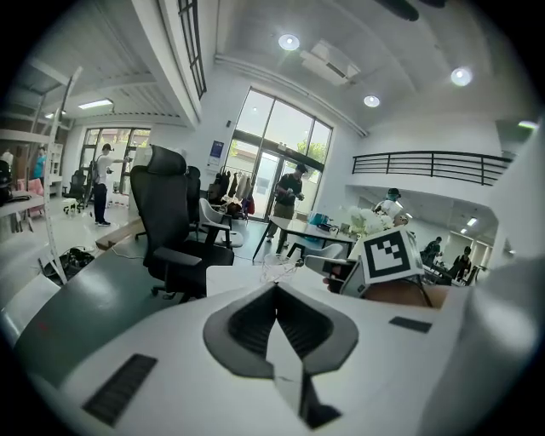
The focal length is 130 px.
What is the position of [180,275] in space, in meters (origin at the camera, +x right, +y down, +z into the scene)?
(-0.493, 0.307, 0.574)

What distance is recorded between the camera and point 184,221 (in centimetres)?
87.8

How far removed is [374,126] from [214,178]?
6.27 m

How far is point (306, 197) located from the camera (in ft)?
15.64

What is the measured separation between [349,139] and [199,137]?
550.2 centimetres

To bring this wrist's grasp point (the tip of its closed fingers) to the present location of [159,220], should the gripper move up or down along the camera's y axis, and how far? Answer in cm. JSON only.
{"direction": "up", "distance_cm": 4.4}

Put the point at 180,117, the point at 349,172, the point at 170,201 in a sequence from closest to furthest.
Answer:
the point at 170,201, the point at 180,117, the point at 349,172

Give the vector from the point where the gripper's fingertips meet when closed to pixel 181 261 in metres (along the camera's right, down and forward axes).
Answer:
(-0.396, 0.129, 0.360)

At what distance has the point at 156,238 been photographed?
58.1cm

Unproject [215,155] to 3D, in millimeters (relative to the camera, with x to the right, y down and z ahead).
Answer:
(-1567, -1754, 3182)

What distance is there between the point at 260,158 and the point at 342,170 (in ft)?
10.81

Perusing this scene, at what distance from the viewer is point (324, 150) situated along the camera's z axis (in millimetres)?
4497

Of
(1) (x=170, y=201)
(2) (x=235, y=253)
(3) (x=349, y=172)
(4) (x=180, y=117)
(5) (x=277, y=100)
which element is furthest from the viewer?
(3) (x=349, y=172)

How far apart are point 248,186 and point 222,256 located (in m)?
2.87

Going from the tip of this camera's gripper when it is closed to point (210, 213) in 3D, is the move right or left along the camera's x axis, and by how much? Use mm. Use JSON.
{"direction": "left", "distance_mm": 681}

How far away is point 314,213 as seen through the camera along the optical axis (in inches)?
144.94

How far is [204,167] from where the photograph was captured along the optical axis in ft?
10.35

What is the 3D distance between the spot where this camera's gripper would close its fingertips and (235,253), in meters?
2.06

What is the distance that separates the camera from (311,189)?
473.9cm

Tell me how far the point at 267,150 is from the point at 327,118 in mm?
2728

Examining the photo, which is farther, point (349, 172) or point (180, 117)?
point (349, 172)

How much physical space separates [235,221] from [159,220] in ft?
10.08

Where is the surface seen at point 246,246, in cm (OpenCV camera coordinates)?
(-49.3, 53.1, 237.9)

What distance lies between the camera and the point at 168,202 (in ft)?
2.30

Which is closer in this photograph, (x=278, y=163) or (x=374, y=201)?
(x=278, y=163)

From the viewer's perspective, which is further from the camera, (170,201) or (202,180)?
(202,180)

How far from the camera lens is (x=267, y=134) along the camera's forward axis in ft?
12.17
